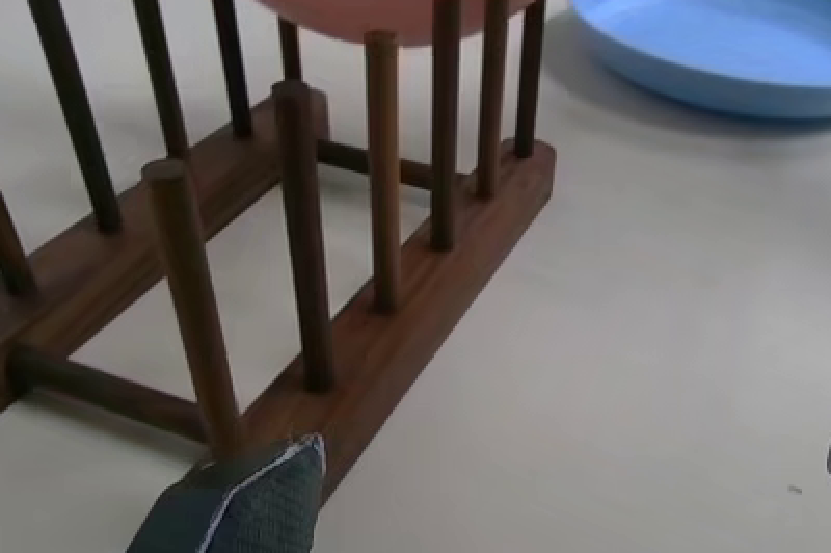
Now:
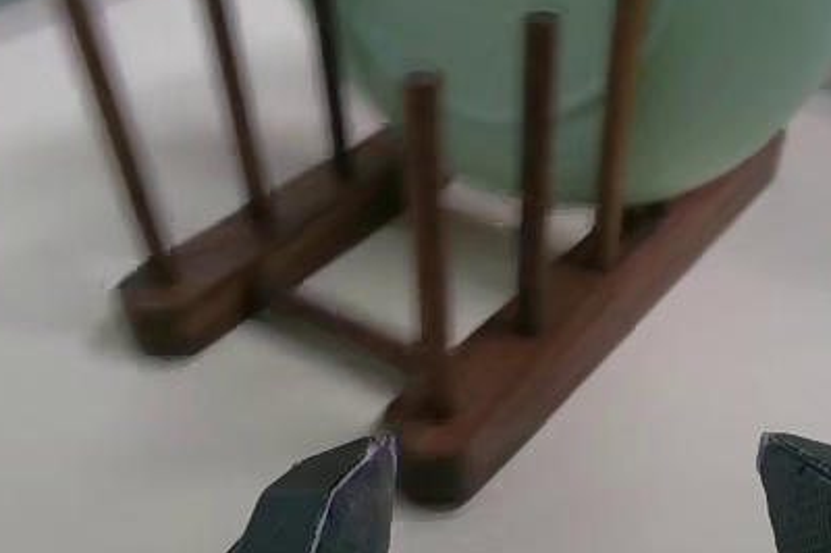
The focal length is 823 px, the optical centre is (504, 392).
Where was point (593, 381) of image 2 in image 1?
[393, 421]
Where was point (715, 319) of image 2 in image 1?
[506, 344]
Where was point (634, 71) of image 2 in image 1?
[395, 119]
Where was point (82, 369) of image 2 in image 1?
out of view
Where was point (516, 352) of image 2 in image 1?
[310, 405]
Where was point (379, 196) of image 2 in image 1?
[152, 250]
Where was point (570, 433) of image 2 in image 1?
[375, 478]
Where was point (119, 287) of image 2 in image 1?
out of view
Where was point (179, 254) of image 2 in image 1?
out of view
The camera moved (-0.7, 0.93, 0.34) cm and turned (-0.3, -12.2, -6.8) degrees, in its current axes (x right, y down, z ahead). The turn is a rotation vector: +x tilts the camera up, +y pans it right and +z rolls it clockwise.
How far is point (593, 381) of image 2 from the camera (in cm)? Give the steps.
In image 1: (393, 421)
Lens distortion: small
With the camera's turn undone = (393, 421) rotated by (0.3, 12.2, 6.8) degrees = (566, 414)
Parallax in y = 414 - 381 = 33 px
Pixels from centre = 414 - 392 = 22 px
Depth = (focal length * move down - pixels from centre * move ahead) / parallax = (823 * 0.93 - 22 * 0.34) / 33 = (765.39 - 7.48) / 33 = 757.91 / 33 = 23.0 cm
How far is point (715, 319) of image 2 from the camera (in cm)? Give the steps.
In image 1: (506, 344)
Lens distortion: small
With the camera's turn undone = (506, 344) rotated by (0.3, 12.2, 6.8) degrees = (690, 350)
Parallax in y = 350 - 319 = 31 px
Pixels from centre = 350 - 392 = -42 px
Depth = (focal length * move down - pixels from centre * move ahead) / parallax = (823 * 0.93 - (-42) * 0.34) / 31 = (765.39 - (-14.28)) / 31 = 779.67 / 31 = 25.2 cm
